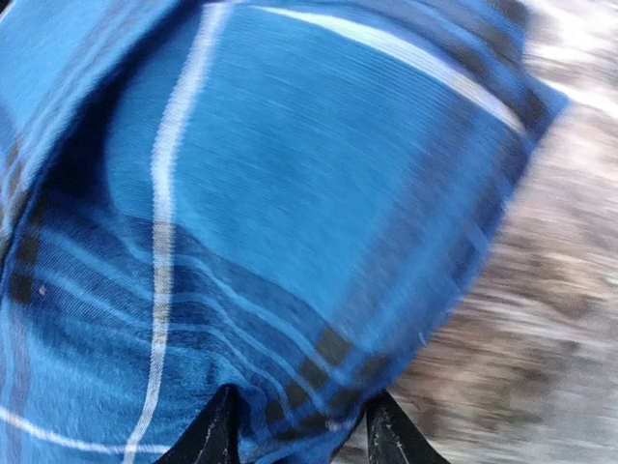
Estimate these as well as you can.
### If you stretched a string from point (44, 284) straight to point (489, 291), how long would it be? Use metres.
It's about 0.182 metres.

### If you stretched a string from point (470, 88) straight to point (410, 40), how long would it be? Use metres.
It's about 0.029 metres.

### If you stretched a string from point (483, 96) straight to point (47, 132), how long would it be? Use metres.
It's about 0.202 metres.

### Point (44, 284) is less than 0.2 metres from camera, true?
yep

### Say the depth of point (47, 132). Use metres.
It's about 0.133 metres away.

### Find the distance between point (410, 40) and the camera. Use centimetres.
Roughly 10.5 centimetres.

